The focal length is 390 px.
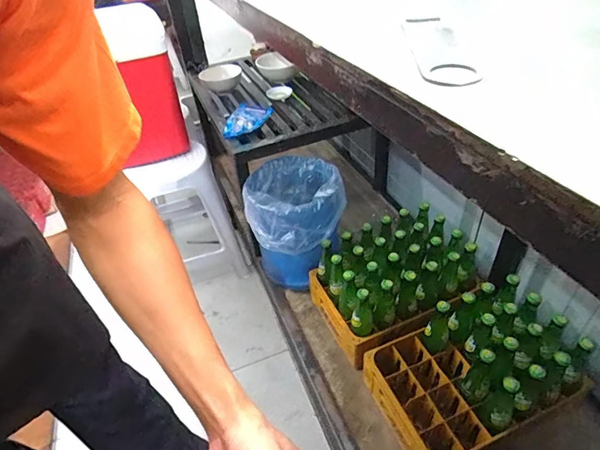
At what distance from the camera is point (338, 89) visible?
320 millimetres

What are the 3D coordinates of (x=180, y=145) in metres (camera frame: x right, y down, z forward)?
(-0.377, -0.251, 1.235)

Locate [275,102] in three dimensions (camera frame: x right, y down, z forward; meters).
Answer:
(-0.081, -0.411, 1.309)

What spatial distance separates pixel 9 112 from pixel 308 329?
92.6 cm

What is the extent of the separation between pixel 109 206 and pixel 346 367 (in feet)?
2.594

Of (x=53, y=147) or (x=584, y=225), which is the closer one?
(x=584, y=225)

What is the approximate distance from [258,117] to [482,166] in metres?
1.064

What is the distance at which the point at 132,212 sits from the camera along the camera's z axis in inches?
14.27

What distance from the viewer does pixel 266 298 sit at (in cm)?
133.5

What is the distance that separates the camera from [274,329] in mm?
1231

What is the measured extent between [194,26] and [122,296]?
80.39 inches

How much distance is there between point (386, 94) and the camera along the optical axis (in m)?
0.253

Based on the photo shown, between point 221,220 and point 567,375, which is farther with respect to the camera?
point 221,220

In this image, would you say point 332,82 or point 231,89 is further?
point 231,89

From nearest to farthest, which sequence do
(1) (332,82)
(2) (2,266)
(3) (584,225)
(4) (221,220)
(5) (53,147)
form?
1. (3) (584,225)
2. (5) (53,147)
3. (1) (332,82)
4. (2) (2,266)
5. (4) (221,220)

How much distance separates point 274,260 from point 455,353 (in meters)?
0.530

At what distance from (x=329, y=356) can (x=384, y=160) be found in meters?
0.755

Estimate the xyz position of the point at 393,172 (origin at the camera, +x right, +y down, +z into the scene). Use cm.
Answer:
(33.5, -19.0, 141.7)

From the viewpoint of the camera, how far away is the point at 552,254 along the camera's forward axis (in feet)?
0.563

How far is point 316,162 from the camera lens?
3.738ft

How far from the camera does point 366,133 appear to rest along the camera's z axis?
1.490 m

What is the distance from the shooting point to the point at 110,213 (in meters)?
0.355

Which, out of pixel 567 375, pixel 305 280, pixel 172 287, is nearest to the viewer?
pixel 172 287
